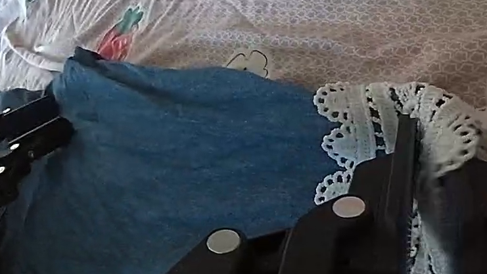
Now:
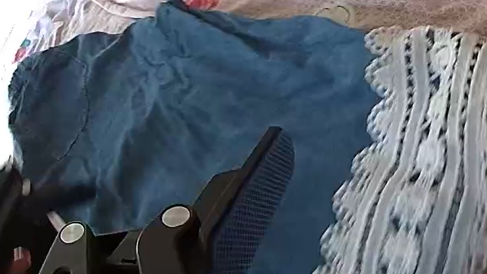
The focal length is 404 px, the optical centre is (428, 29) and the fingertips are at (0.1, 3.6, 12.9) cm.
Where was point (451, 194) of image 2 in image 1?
out of view
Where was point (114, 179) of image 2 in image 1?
[40, 260]
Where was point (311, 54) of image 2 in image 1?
[226, 112]
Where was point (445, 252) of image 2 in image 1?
out of view
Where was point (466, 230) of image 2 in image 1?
out of view
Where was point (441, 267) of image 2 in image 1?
out of view
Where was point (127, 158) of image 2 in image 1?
[48, 237]
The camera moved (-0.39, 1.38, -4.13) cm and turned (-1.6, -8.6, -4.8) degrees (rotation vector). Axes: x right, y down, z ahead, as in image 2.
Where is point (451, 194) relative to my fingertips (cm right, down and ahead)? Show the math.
Match in image 1: out of view, so can't triangulate
Estimated depth ~ 13.2 cm
Right of the camera ~ 0.8 cm
Down from the camera ~ 5.7 cm
From the fingertips = (right, down, depth) - fingertips = (0.8, 5.7, 13.2) - (0.1, 3.6, 12.9) = (0.7, 2.1, 0.3) cm
If I closed now, would that point be between the fingertips? no
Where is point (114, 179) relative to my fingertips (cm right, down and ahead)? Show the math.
Match in image 1: (40, 260)
Lens distortion: too large to triangulate
Estimated depth ~ 20.0 cm
Right of the camera ~ -21.6 cm
Down from the camera ~ 10.3 cm
From the fingertips = (right, down, depth) - fingertips = (-21.6, 10.3, 20.0) - (0.1, 3.6, 12.9) = (-21.7, 6.7, 7.1) cm
If I closed now, would that point be between the fingertips? no
